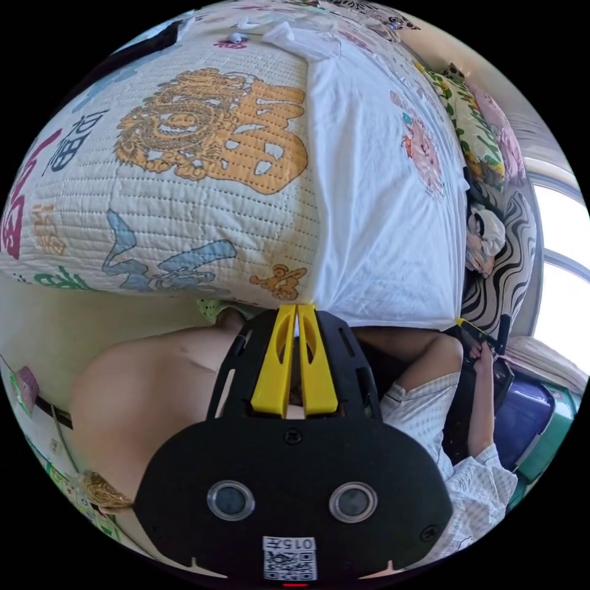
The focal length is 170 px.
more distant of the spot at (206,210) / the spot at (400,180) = the spot at (400,180)
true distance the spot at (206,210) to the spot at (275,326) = 3.8 inches
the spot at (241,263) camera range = 5.7 inches
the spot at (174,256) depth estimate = 4.6 inches
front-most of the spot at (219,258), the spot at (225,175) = the spot at (225,175)
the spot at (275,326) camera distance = 3.9 inches
